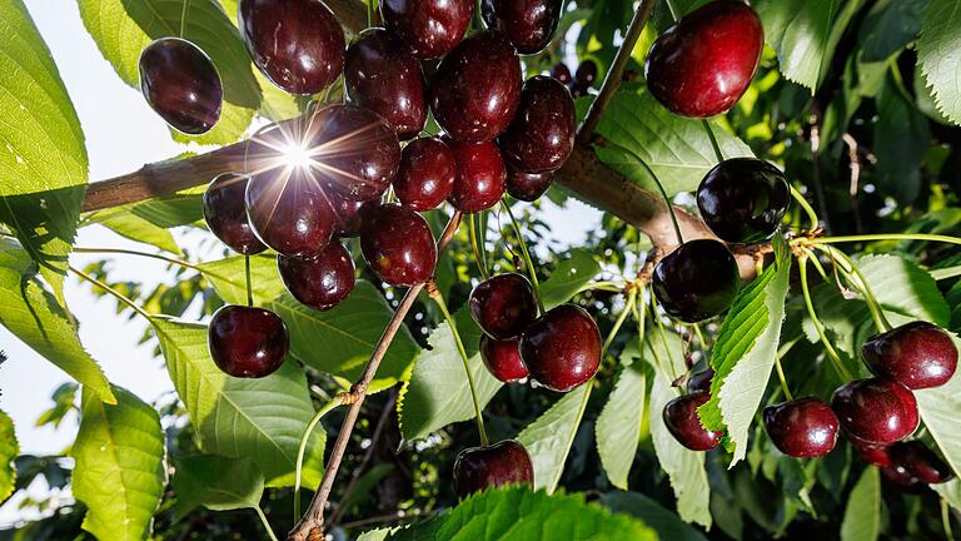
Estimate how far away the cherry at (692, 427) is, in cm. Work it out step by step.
Opposite edges: (684, 393), (704, 451)
Real span ≈ 2.3 cm
Apparent span = √((704 - 684)² + (451 - 393)²) = 61 px
Focal length ≈ 570 px
Depth = focal length × real span / apparent span = 570 × 2.3 / 61 = 21.5 cm
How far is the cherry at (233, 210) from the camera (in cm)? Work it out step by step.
Opposite edges: (221, 174), (246, 255)
Real span ≈ 2.6 cm
Apparent span = √((246 - 221)² + (255 - 174)²) = 85 px
Depth = focal length × real span / apparent span = 570 × 2.6 / 85 = 17.4 cm
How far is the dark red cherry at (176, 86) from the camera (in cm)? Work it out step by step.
Opposite edges: (181, 38), (181, 133)
Real span ≈ 2.6 cm
Apparent span = 133 - 38 = 95 px
Depth = focal length × real span / apparent span = 570 × 2.6 / 95 = 15.6 cm
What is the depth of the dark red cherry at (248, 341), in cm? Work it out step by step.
Opposite edges: (208, 341), (289, 341)
Real span ≈ 2.8 cm
Apparent span = 289 - 208 = 81 px
Depth = focal length × real span / apparent span = 570 × 2.8 / 81 = 19.7 cm
